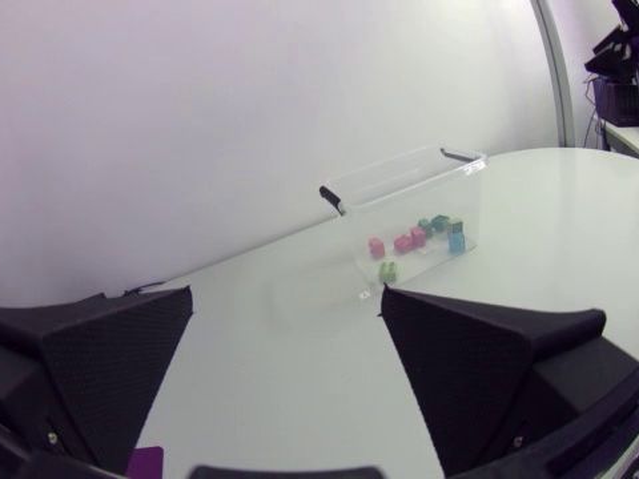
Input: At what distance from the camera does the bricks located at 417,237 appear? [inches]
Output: about 19 in
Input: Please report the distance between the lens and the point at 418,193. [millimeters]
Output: about 432 mm
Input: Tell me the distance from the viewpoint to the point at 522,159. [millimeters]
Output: about 830 mm
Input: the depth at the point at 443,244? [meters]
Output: about 0.52 m
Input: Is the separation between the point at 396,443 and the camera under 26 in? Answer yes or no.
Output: yes
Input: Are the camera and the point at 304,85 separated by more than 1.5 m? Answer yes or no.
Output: no
